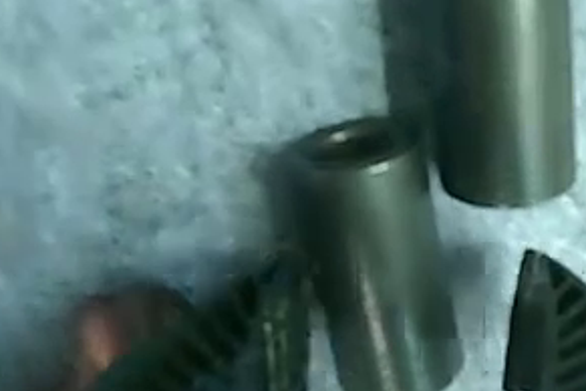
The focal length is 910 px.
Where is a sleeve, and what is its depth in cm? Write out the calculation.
Position in the image: (375, 265)
Endpoints: (313, 274), (442, 251)
Size in pixels = √((442 − 313)² + (274 − 251)²) = 131 px
Physical size ≈ 1.7 cm
Distance from the camera = focal length × physical size / size in pixels = 910 × 1.7 / 131 = 11.8 cm
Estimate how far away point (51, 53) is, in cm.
11.6
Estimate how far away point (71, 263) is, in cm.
12.5
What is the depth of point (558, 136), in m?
0.110
